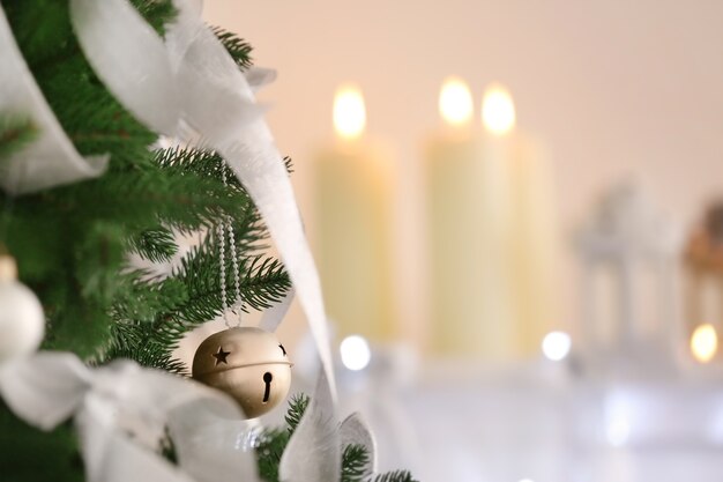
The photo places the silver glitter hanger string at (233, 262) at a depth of 99 cm.
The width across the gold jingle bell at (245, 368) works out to 6 cm.
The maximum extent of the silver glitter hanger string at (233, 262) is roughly 10 cm.
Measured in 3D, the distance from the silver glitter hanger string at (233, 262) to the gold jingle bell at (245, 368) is 7 cm.
